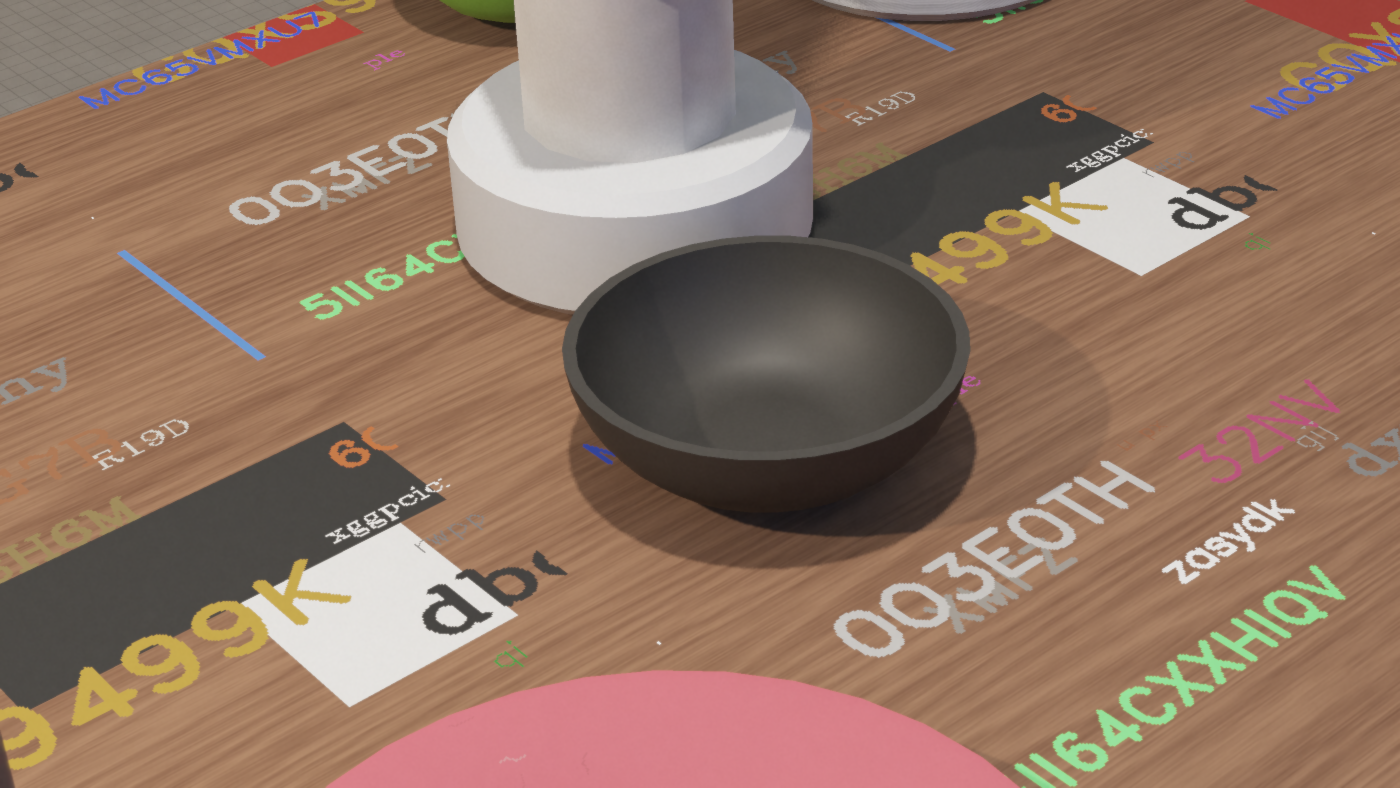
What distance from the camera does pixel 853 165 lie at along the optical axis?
658mm

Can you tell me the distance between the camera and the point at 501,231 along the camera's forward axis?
1.948ft

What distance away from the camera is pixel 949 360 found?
21.14 inches

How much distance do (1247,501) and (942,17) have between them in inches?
9.49

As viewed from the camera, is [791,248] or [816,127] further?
[816,127]

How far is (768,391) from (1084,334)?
8.1 cm

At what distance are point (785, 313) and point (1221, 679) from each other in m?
0.14

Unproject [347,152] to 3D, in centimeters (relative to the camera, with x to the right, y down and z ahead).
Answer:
(-9.7, -6.6, 67.3)

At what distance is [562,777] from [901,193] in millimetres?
242

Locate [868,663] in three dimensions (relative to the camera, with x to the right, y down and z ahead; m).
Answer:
(0.034, 0.054, 0.491)

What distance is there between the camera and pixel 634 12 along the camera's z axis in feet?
1.87

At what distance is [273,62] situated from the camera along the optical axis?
2.362 ft

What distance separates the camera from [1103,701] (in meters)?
0.48

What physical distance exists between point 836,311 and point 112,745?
0.632ft

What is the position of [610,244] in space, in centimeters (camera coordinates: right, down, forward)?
(-2.1, -3.5, 58.2)

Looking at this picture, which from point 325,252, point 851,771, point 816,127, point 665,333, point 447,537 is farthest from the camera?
point 816,127

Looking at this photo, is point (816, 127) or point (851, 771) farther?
point (816, 127)

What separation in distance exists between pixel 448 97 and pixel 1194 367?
238mm

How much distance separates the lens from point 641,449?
0.51 m

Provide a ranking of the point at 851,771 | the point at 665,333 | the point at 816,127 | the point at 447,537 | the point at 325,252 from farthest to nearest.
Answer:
the point at 816,127
the point at 325,252
the point at 665,333
the point at 447,537
the point at 851,771

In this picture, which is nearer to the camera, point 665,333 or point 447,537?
point 447,537

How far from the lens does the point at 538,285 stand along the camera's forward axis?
596mm

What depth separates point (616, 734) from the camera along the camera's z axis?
457 mm
